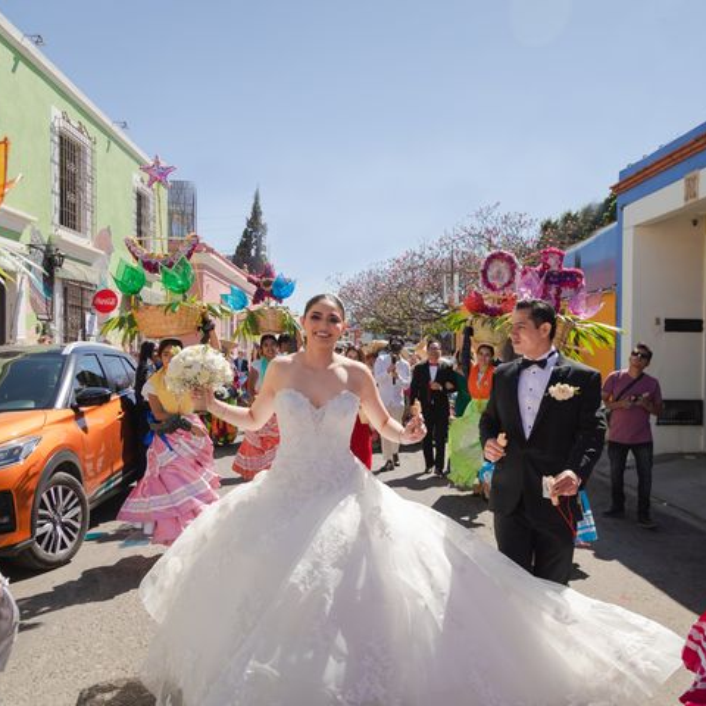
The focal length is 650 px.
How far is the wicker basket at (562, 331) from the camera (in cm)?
609.2
